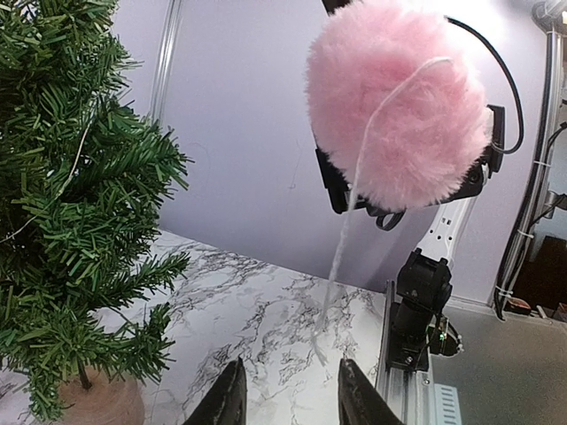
(1) Let me know the depth of the surface at [205, 158]. Give it in centimeters. Answer in a sentence.
Solution: The distance between the lens and the surface at [205, 158] is 79.6 cm.
(2) Guess how far the surface at [194, 211] is from the lens. Give it in centimeters. Answer in a sentence.
Solution: Along the camera's viewing axis, the surface at [194, 211] is 84.3 cm out.
(3) Looking at this photo, what's the depth of the surface at [184, 149]? Give it in centimeters. Answer in a sentence.
Solution: From the viewpoint of this photo, the surface at [184, 149] is 81.3 cm away.
(4) What's the camera's distance to the surface at [430, 223]? Give it in centimeters. Answer in a sentence.
Solution: The depth of the surface at [430, 223] is 62.4 cm.
(5) Tell me how far it is between the surface at [184, 149] and the surface at [430, 223]. Give it in centimeters. Answer in a sentence.
Solution: The estimated distance from the surface at [430, 223] to the surface at [184, 149] is 68.1 cm.
(6) The surface at [492, 45] is less than 90 cm from camera, true?
Solution: yes
